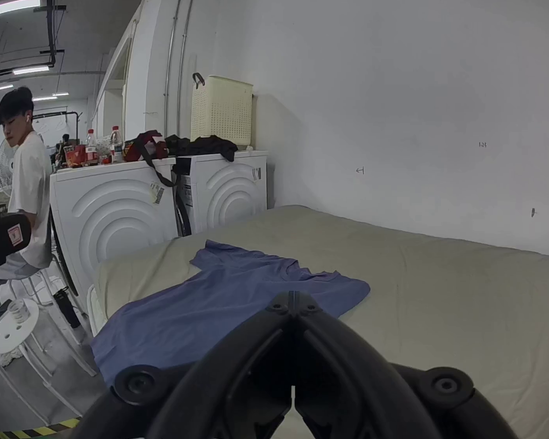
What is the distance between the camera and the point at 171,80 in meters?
1.535

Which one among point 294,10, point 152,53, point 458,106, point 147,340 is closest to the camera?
point 147,340

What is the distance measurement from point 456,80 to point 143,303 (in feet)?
4.913

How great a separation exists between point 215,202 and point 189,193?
0.534 ft

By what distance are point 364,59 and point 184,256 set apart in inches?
51.39

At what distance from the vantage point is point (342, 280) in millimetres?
592

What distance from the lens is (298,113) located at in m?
1.313

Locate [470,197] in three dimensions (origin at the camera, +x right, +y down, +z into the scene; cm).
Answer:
(93.1, -8.4, 78.0)

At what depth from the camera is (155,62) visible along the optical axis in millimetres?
1372

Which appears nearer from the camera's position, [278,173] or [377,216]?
[377,216]

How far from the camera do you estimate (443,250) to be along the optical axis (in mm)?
729

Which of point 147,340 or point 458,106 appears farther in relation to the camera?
point 458,106

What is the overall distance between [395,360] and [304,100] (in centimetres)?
138.6

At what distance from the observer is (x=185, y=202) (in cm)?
109.9

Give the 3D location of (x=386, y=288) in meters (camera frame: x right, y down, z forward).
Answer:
(0.310, 0.202, 0.561)

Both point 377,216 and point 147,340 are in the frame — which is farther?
point 377,216

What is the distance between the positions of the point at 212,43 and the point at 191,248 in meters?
2.015

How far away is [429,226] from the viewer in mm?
954

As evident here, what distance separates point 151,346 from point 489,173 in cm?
137.6

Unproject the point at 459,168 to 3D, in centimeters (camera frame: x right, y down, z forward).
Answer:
(87.2, -22.4, 78.9)

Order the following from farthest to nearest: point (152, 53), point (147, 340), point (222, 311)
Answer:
point (152, 53), point (222, 311), point (147, 340)

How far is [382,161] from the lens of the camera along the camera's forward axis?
1047mm

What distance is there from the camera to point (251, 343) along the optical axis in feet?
0.232
